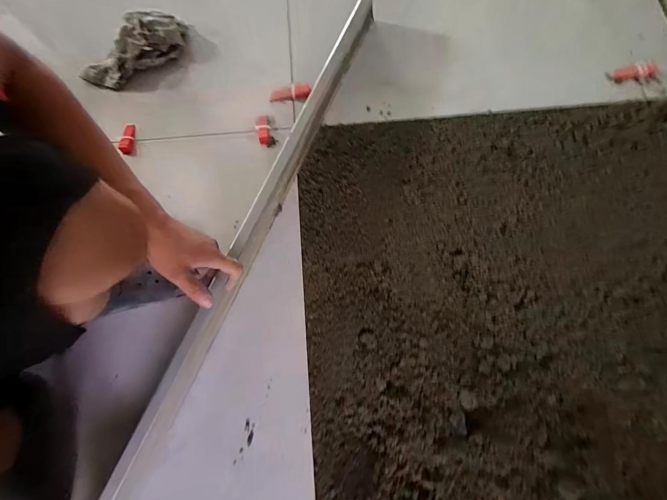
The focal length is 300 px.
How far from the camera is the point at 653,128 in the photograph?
60.2 cm

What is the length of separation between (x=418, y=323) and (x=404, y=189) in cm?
25.5

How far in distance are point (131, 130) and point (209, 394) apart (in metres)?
0.543

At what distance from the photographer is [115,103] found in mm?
652

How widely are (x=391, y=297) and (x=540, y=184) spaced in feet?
1.211

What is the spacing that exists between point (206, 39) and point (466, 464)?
37.36 inches

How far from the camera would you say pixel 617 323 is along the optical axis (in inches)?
19.59

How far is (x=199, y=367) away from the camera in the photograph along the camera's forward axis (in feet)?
1.642

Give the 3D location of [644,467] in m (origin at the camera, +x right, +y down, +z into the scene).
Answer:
(0.430, 0.300, 0.410)

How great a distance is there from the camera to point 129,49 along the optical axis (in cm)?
64.0

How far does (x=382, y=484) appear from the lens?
0.461 metres

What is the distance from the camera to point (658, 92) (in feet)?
2.049

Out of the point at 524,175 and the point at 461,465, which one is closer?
the point at 461,465

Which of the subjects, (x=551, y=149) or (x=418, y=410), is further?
(x=551, y=149)

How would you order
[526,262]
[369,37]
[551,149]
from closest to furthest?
[526,262] → [551,149] → [369,37]

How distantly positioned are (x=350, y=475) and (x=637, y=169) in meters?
0.772

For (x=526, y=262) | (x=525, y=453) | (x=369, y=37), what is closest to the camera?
(x=525, y=453)

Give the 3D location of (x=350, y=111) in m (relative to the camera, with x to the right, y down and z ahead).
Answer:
(0.037, -0.291, 0.632)

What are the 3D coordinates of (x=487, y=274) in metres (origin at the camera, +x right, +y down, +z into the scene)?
(0.280, 0.044, 0.541)

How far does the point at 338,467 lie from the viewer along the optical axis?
47.6cm

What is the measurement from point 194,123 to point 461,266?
604 millimetres

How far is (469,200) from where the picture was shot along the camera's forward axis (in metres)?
0.576
